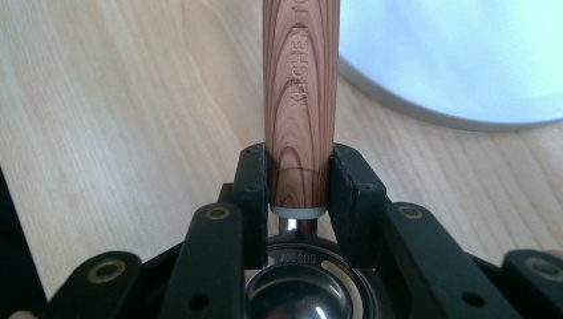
Is pixel <291, 149> less than 40 millimetres away from where the picture was taken? nope
Pixel <491, 13> — depth? About 139 millimetres.
Tell me the distance from the viewpoint to pixel <57, 76>. The camera is 157 millimetres from pixel <57, 76>.
Give the depth of pixel <106, 230> relative to the camera. 142 millimetres from the camera.
What is the distance between the camera and pixel <449, 197>? 137 millimetres, roughly.
Which of pixel <396, 71> and pixel <75, 28> is at the front, depth-wise? Pretty sure it's pixel <396, 71>.
